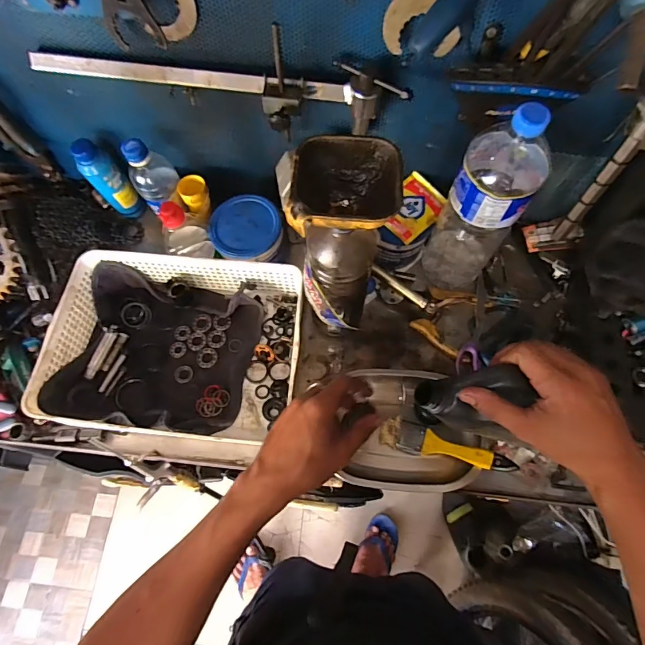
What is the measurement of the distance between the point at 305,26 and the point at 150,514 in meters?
1.398

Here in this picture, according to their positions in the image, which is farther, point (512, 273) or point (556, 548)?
point (556, 548)

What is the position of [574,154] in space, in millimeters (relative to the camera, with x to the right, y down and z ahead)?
(333, -223, 553)

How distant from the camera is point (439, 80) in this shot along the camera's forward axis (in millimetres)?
476

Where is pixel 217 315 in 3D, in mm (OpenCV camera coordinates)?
(-161, -11, 637)

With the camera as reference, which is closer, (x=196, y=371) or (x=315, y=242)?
(x=315, y=242)

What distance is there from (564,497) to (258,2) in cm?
67.7

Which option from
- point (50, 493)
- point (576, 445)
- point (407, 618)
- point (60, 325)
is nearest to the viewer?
point (576, 445)

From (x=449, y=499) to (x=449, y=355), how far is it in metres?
0.830

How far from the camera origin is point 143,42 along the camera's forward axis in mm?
460

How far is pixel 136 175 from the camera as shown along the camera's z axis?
59.5cm

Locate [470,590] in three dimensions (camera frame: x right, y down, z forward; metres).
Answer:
(0.368, 0.667, 1.041)

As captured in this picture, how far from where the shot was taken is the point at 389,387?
0.583 m

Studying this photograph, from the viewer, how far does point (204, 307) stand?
2.127ft

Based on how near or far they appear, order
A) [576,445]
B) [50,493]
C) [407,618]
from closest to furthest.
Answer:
1. [576,445]
2. [407,618]
3. [50,493]

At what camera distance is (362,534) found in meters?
1.255

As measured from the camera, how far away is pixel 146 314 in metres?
0.633

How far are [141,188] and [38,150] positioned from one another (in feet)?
0.534

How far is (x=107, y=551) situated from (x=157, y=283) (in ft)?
3.518

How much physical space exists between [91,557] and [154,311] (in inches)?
41.84

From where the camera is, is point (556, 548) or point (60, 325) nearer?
point (60, 325)

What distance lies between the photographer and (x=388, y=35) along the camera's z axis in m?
0.417

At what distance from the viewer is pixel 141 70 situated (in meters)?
0.472
